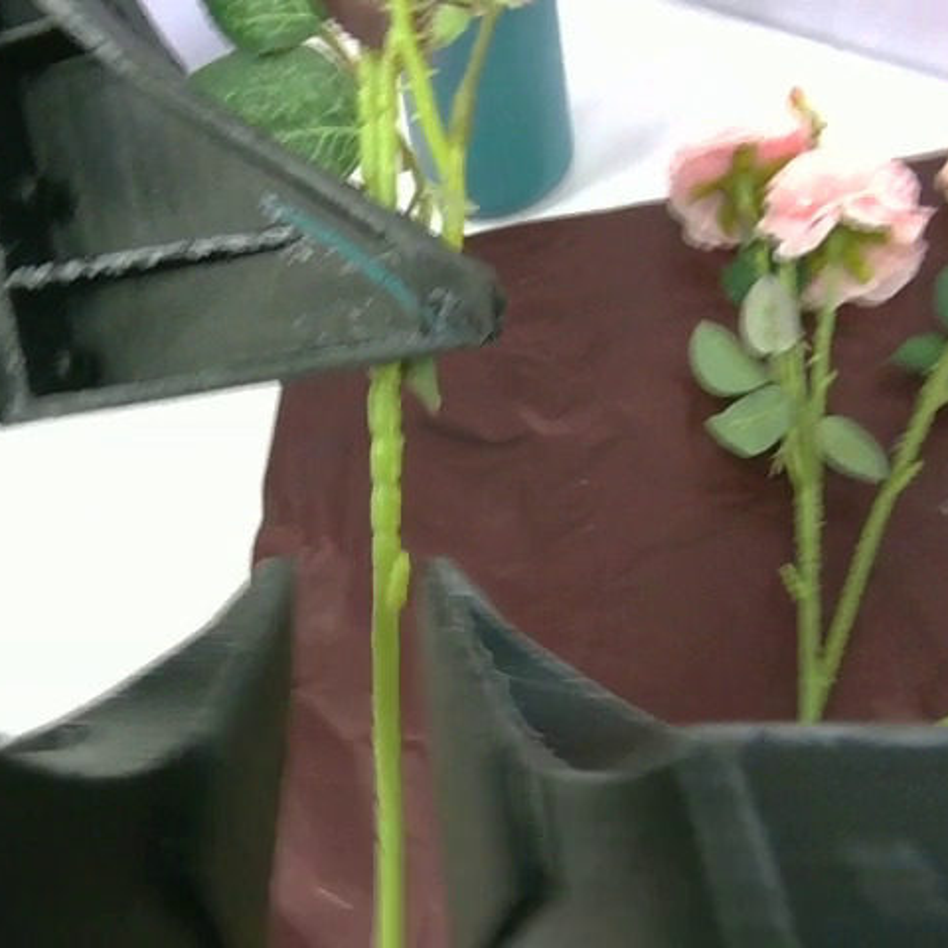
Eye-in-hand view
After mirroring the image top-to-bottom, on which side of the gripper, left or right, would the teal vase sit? Right
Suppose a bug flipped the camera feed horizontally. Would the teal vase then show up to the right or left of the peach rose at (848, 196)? Right
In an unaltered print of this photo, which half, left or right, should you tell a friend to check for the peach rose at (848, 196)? Right
